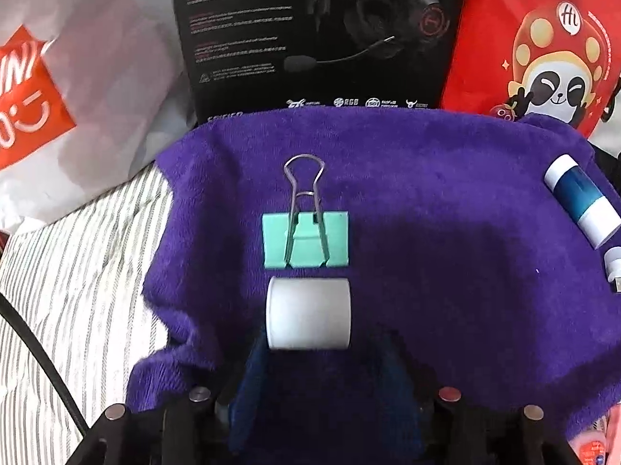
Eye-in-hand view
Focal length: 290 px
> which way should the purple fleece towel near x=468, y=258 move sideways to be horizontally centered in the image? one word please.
left
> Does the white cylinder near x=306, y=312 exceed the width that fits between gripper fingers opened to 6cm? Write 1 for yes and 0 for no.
0
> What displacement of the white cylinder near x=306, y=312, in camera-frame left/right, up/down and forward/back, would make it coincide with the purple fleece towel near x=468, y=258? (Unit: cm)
right by 8.8, up by 2.1 and forward by 4.6
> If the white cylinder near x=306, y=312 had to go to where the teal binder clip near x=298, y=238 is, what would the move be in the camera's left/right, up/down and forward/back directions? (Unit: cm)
left by 0.6, up by 2.9 and forward by 3.3
